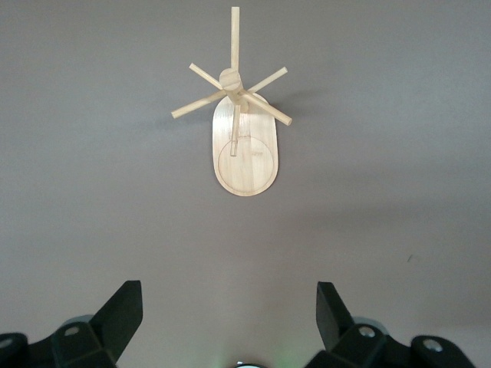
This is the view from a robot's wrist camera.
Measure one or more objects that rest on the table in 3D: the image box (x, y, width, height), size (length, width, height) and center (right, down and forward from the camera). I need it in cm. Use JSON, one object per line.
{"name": "wooden mug rack", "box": [172, 7, 120, 189], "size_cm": [24.1, 18.9, 28.8], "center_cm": [-1.2, -8.4, 49.4]}

